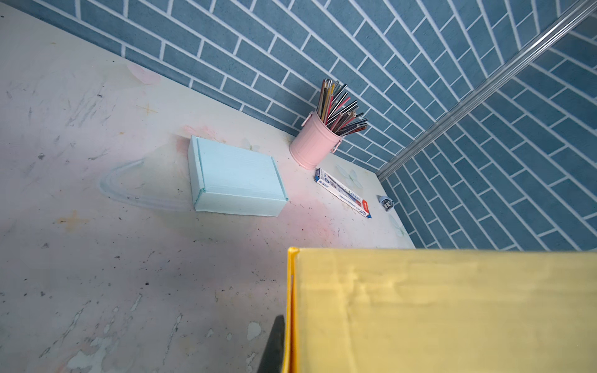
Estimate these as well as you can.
The spot at (x=230, y=253) has a depth from the camera of thirty-one centimetres.
The estimated depth of the spot at (x=244, y=157) from the camera is thirty-seven centimetres.
Checking the spot at (x=314, y=167) against the spot at (x=111, y=59), the farther from the camera turns out to be the spot at (x=314, y=167).
Of the spot at (x=107, y=67) and the spot at (x=375, y=113), nearest the camera position is the spot at (x=107, y=67).
The distance between the camera and the spot at (x=288, y=360) comes out to seven centimetres.
